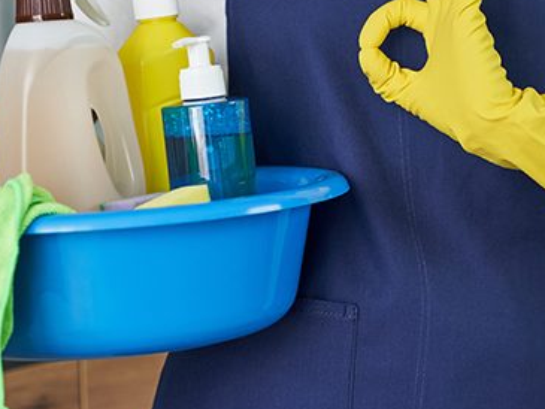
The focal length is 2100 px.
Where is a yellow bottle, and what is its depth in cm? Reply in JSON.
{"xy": [153, 69], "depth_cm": 178.5}
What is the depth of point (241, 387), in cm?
186.5
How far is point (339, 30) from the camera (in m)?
1.875
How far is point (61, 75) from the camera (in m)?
1.650
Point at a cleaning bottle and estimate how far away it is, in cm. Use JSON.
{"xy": [61, 99], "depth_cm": 165.3}
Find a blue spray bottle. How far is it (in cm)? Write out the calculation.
Location: (208, 129)
Edge pixels: (190, 38), (223, 197)
Apparent span = √((223 − 190)² + (197 − 38)²) = 162 px
Actual span ≈ 13.0 cm
Depth = focal length × actual span ÷ apparent span = 2100 × 13.0 ÷ 162 = 168.5 cm
